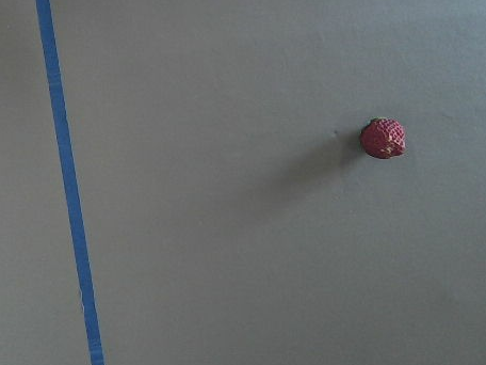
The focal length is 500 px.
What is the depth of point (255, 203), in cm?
38.2
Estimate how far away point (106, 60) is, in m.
0.365
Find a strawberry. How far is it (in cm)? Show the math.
Location: (384, 138)
Edges: (383, 117), (383, 158)
Span in pixels = 158 - 117 = 41 px
Real span: about 3.0 cm
Distance from the camera = focal length * real span / span in pixels = 500 * 3.0 / 41 = 36.6 cm
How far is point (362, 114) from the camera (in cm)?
38.4
